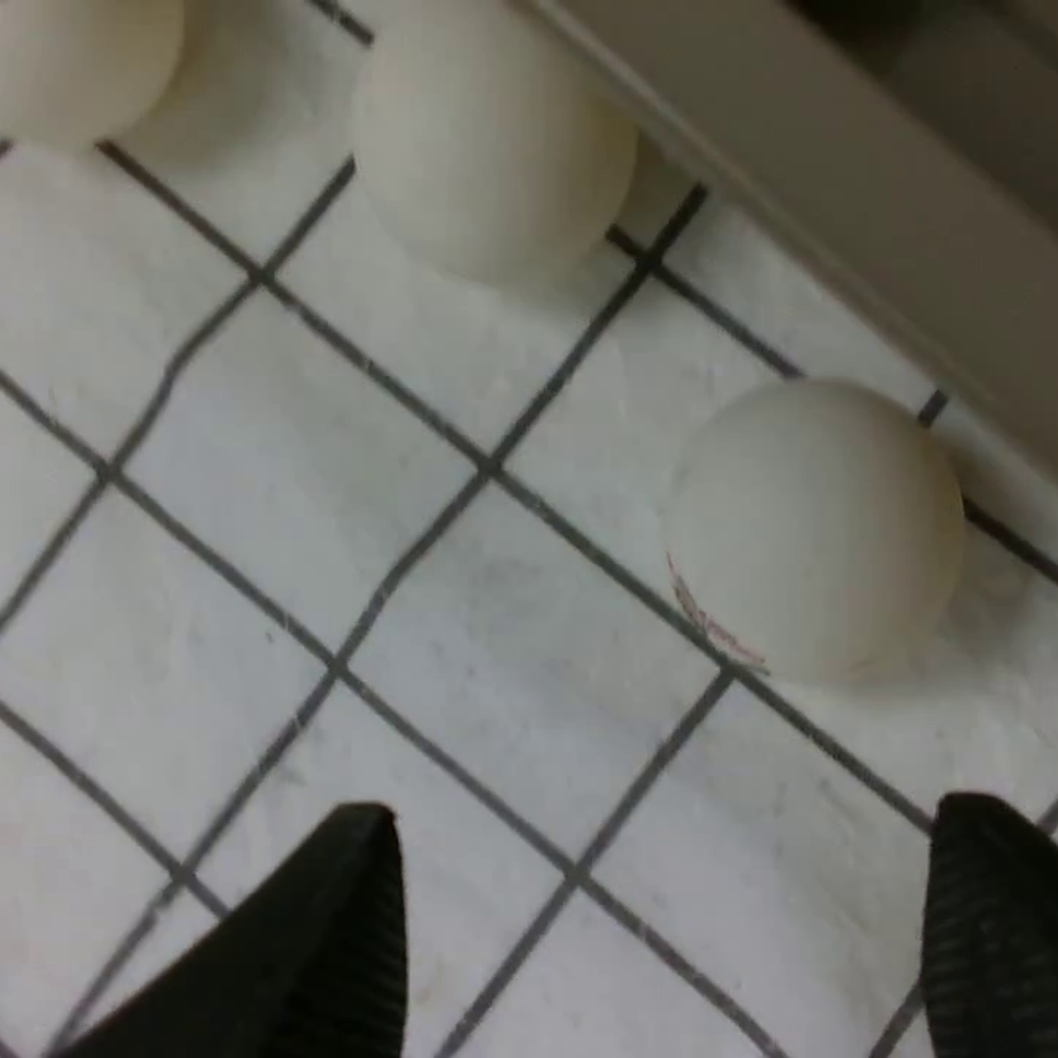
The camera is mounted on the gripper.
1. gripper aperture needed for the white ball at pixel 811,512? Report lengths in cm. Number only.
3.9
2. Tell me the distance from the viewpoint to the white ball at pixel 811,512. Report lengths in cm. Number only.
17.0
